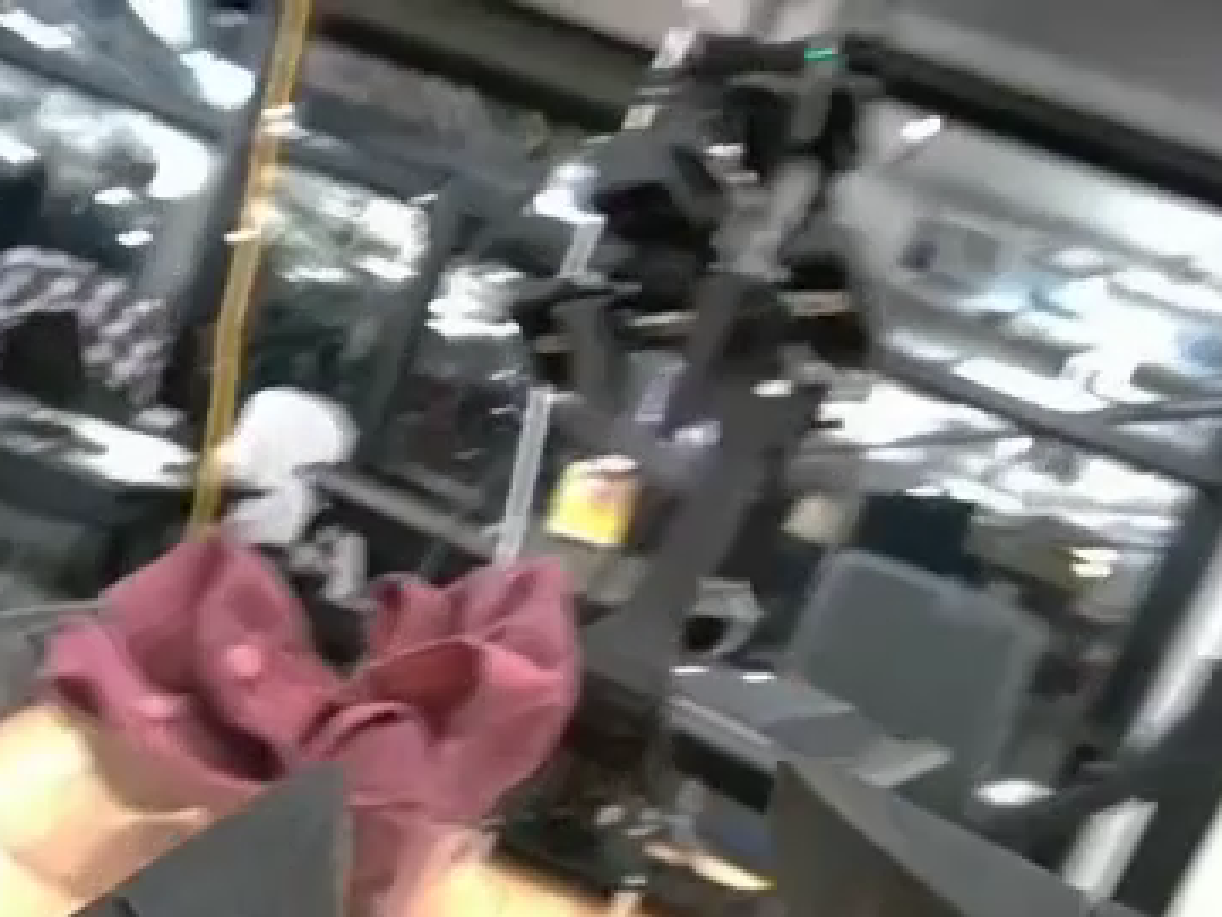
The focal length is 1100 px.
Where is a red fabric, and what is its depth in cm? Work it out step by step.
Pixel: (205, 691)
Edge pixels: (159, 558), (519, 783)
Size in the image = sqrt((519 - 159)^2 + (783 - 558)^2) = 425 px
Real size ≈ 21.3 cm
Distance from the camera = focal length * real size / size in the image = 1100 * 21.3 / 425 = 55.1 cm
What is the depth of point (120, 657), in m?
0.533
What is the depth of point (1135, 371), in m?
3.245
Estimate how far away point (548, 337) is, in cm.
58.5
